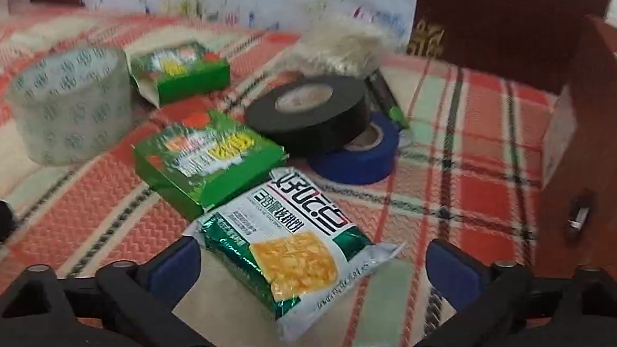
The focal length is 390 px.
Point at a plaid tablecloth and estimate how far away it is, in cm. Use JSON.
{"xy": [51, 215], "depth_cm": 16.5}
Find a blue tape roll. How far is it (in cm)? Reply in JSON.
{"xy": [356, 154], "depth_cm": 21.6}
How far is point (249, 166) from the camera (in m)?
0.19
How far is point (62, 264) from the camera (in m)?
0.14
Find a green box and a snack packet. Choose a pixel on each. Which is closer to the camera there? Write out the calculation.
Green box: at (208, 157), depth ≈ 19.1 cm
Snack packet: at (295, 241), depth ≈ 15.0 cm
Depths: 15.0 < 19.1
Closer to the camera: snack packet
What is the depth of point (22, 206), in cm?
16.5
